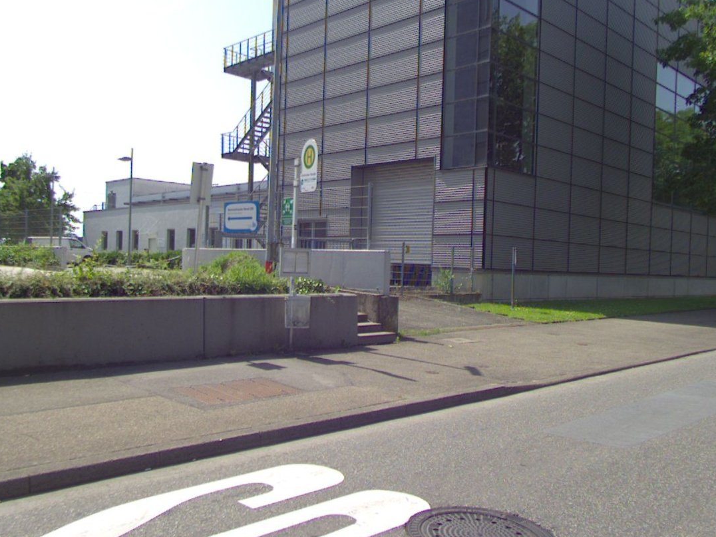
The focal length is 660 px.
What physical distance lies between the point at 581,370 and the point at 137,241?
134 feet

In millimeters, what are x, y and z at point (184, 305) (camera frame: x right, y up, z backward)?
(-2364, -484, -8815)

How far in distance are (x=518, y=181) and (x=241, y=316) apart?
16.1 m

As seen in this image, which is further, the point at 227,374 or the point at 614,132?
the point at 614,132

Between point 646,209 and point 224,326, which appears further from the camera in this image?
point 646,209

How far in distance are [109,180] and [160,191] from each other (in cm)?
527

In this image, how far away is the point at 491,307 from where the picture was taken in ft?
64.0

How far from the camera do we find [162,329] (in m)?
8.55

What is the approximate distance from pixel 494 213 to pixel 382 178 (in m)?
5.30

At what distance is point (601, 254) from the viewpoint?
28485 millimetres

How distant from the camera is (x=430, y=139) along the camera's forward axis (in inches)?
933

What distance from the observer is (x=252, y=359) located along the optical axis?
30.0ft

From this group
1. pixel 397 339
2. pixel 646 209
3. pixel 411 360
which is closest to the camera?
pixel 411 360

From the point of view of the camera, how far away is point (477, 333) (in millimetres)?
13753

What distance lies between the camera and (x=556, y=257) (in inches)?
1011

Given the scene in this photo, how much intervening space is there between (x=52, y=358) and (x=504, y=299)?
704 inches

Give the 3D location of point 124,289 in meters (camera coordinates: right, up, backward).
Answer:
(-3.15, -0.27, -8.63)

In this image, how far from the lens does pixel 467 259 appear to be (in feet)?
73.7

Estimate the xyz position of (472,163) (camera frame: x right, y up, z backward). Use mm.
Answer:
(3780, 3374, -22565)

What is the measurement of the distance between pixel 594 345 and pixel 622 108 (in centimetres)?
1940

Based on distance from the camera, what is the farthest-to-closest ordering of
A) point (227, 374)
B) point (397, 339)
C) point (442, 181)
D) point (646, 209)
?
1. point (646, 209)
2. point (442, 181)
3. point (397, 339)
4. point (227, 374)

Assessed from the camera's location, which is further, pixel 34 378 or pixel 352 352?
pixel 352 352

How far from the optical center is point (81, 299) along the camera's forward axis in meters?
7.73
